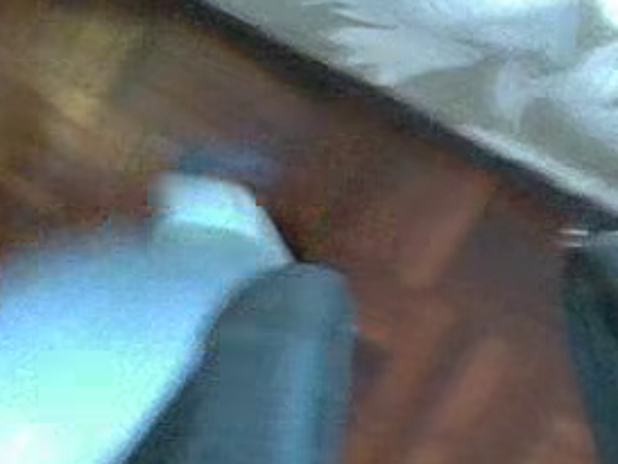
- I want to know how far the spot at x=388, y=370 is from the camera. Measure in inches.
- 27.1in
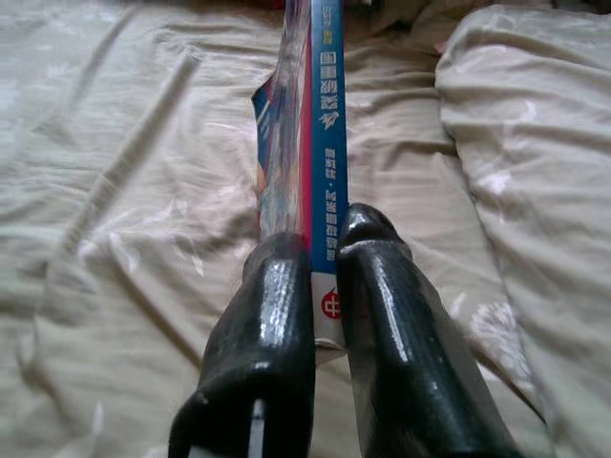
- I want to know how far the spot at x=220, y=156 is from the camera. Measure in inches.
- 17.7in
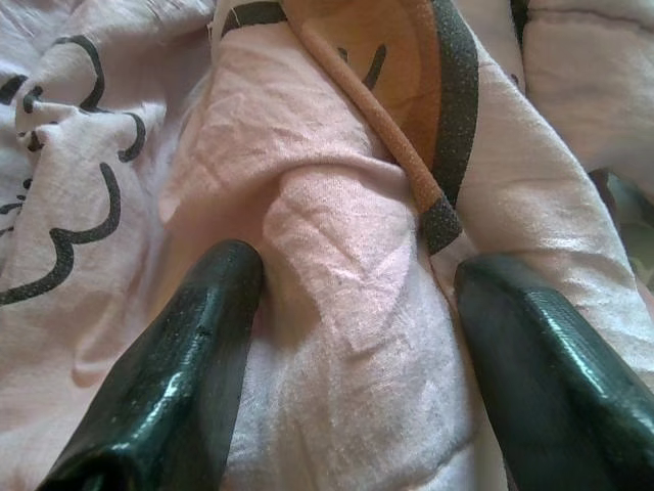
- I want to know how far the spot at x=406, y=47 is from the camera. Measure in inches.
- 4.2in
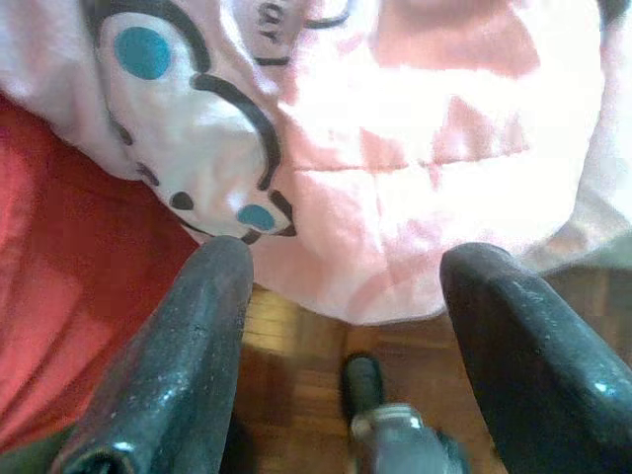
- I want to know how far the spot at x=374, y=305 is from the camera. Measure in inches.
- 7.7in
